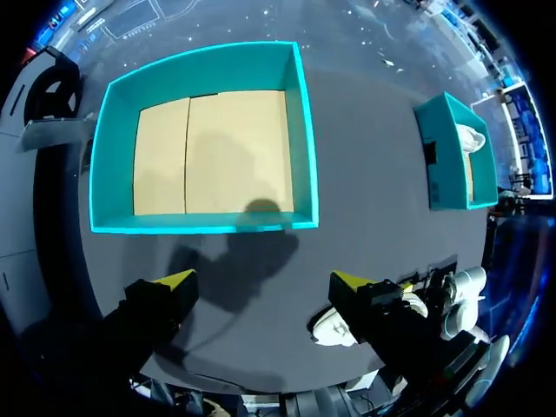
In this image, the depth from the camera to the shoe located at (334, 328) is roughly 31.6 cm.
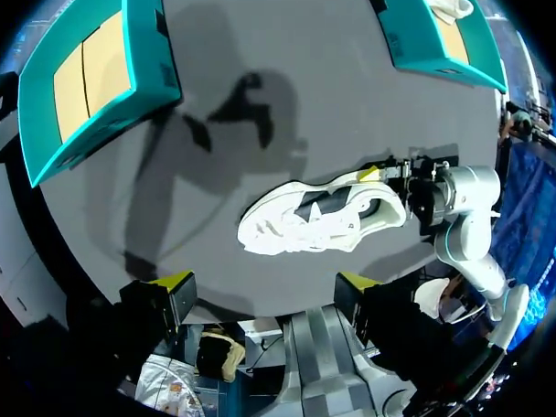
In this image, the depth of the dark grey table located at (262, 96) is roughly 27.1 cm.
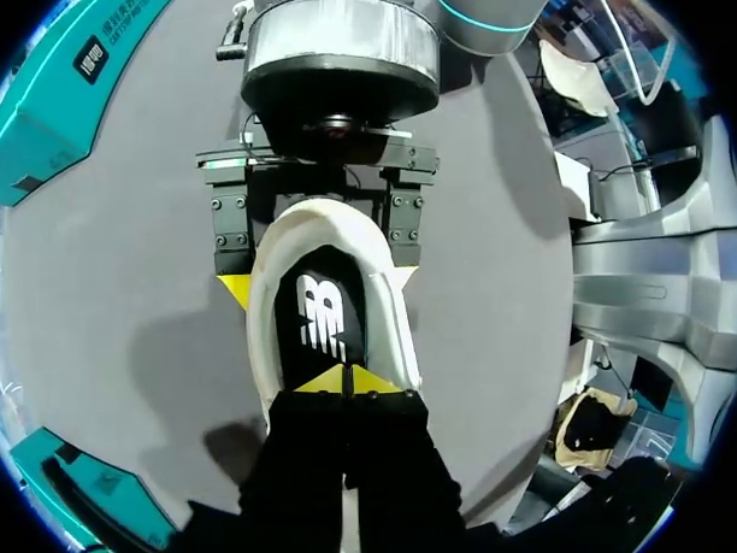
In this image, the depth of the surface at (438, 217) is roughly 22.1 cm.
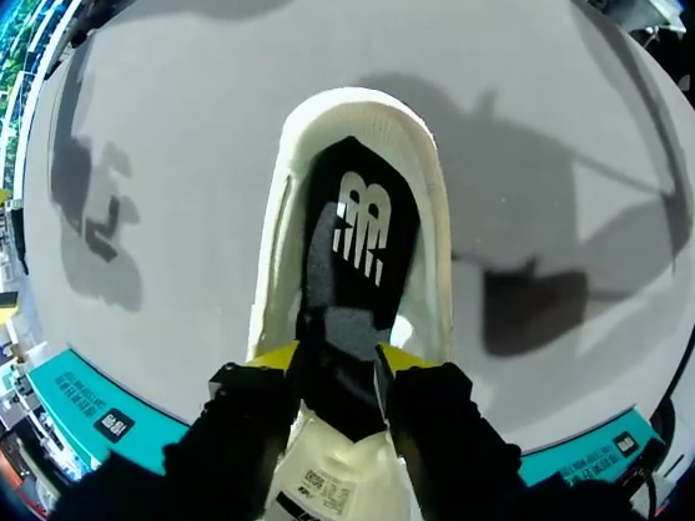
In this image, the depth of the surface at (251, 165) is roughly 18.1 cm.
